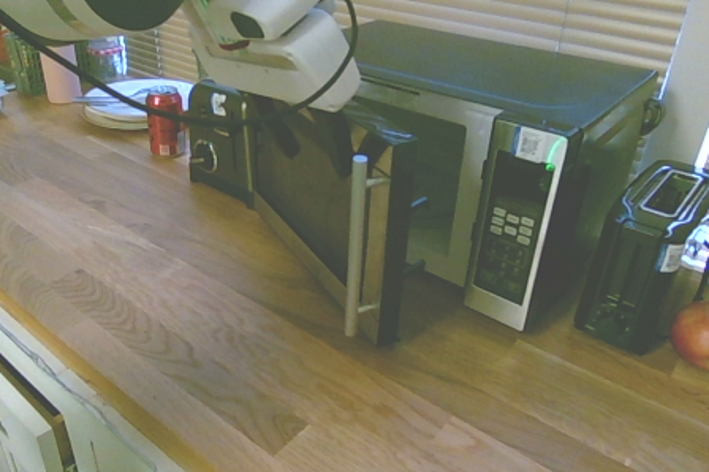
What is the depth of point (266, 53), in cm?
53.8
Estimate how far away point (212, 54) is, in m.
0.613
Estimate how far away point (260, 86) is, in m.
0.587
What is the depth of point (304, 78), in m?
0.519
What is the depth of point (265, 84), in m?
0.578
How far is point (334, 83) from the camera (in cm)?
50.1
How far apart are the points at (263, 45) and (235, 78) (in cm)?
11.4
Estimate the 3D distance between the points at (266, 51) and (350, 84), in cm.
8.2
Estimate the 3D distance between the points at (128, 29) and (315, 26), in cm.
14.3
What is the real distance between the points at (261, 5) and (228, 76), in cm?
15.4
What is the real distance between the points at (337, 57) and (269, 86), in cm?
9.5
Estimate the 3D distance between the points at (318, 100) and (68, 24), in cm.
20.4
